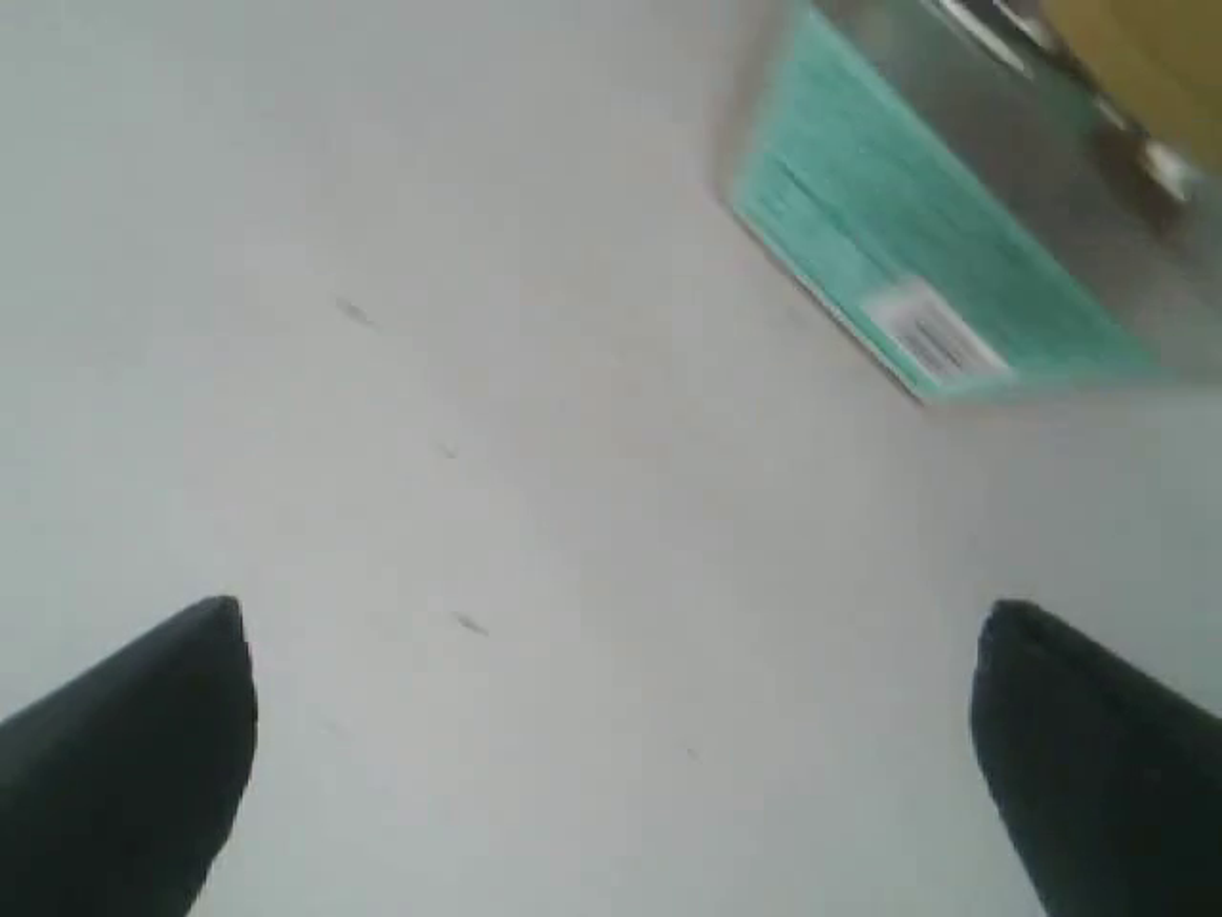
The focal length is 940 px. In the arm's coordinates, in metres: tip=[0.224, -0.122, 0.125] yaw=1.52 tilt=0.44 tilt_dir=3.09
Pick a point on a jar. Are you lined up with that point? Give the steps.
Jar: at (917, 268)
Spot straight below the gripper: (612, 579)
Error right in the image ≈ 0.053 m
Error up in the image ≈ 0.063 m
Image right, in the arm's axes = (cos(yaw), sin(yaw)) = (cos(1.52), sin(1.52)) = (0.051, 0.999)
Image up, in the arm's axes = (-sin(yaw), cos(yaw)) = (-0.999, 0.051)
Move = error right × image right + error up × image up = 0.053 × (0.051, 0.999) + 0.063 × (-0.999, 0.051) = (-0.060, 0.056) m
Goal = tip + move = (0.224, -0.122) + (-0.060, 0.056) = (0.164, -0.066) m
Distance to move = √((-0.060)² + 0.056²) = 0.082 m
Lined up (within 0.02 m)? 0.082 ≥ 0.02, so no
